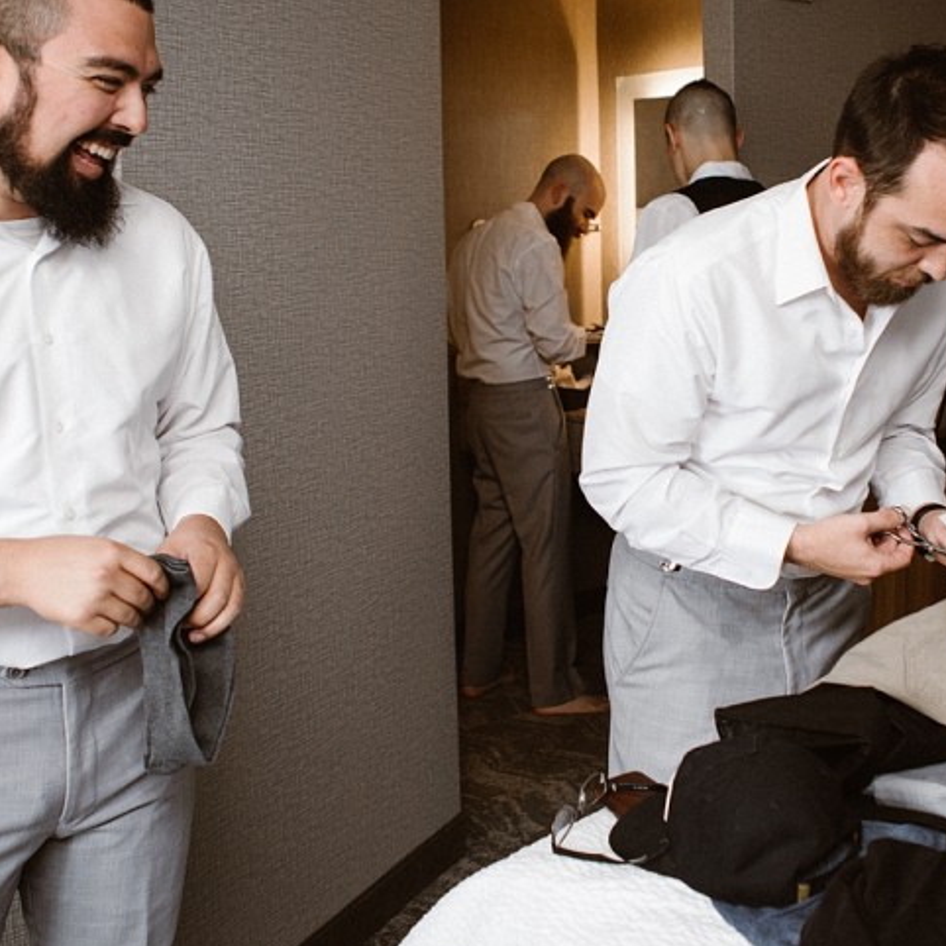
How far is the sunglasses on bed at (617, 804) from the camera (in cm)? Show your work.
Endpoints: (550, 851), (666, 787)
Physical size ≈ 15.9 cm
Apparent size = √((666 − 550)² + (851 − 787)²) = 132 px
Focal length ≈ 1270 px
Depth = focal length × physical size / apparent size = 1270 × 15.9 / 132 = 153.0 cm
